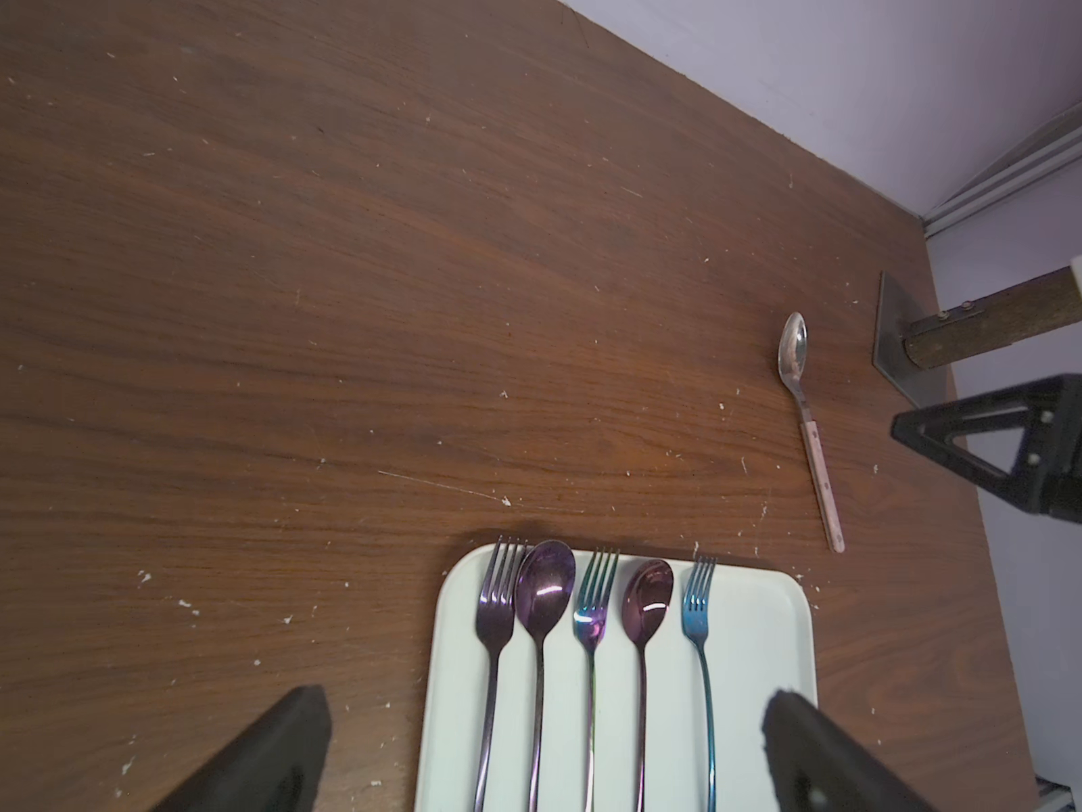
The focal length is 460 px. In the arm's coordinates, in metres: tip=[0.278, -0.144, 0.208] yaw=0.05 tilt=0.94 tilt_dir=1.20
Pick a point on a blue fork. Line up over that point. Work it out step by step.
Blue fork: pixel (698, 611)
Going straight down, the gripper lands at: (373, 642)
Offset right in the picture: about 0.232 m
Offset up in the picture: about 0.013 m
Picture right, in the arm's axes = (cos(yaw), sin(yaw)) = (cos(0.05), sin(0.05)) = (0.999, 0.050)
Picture up, in the arm's axes = (-sin(yaw), cos(yaw)) = (-0.050, 0.999)
Move = offset right * picture right + offset up * picture up = 0.232 * (0.999, 0.050) + 0.013 * (-0.050, 0.999) = (0.231, 0.025) m
Goal = tip + move = (0.278, -0.144) + (0.231, 0.025) = (0.509, -0.119) m
Distance to move = sqrt(0.231^2 + 0.025^2) = 0.232 m
Lined up to begin with (within 0.02 m)? 0.232 >= 0.02, so no
